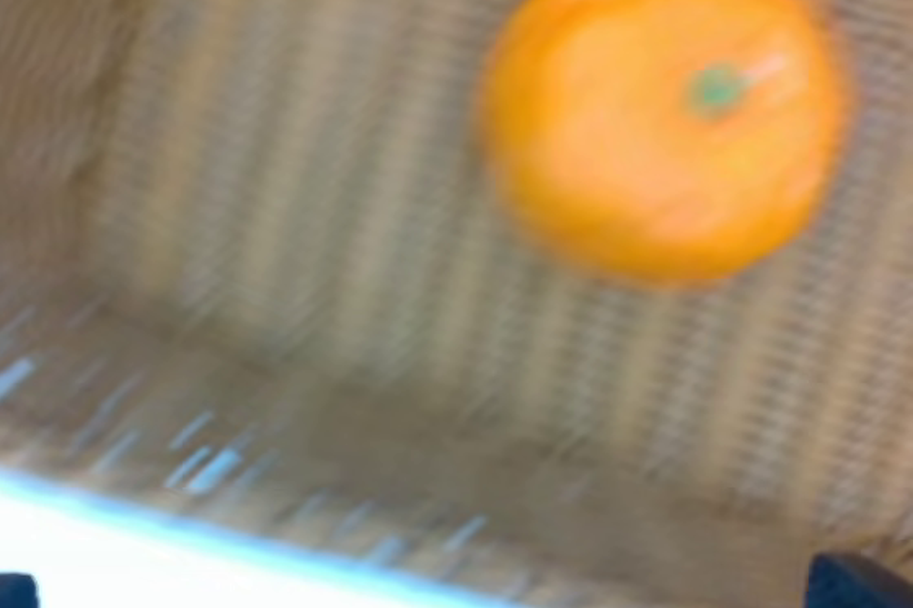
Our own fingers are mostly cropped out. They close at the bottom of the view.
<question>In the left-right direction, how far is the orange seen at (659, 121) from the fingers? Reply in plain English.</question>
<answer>The lateral shift required before the jaws line up with the orange seen at (659, 121) is 56 mm to the right.</answer>
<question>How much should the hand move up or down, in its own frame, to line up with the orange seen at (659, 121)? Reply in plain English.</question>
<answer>On the wrist cam picture, the orange seen at (659, 121) is away from where the fingers aim, vertically, by 39 mm up.</answer>
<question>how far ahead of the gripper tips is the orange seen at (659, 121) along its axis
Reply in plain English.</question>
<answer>The fingertips would draw even with the orange seen at (659, 121) after a forward move of 109 mm.</answer>
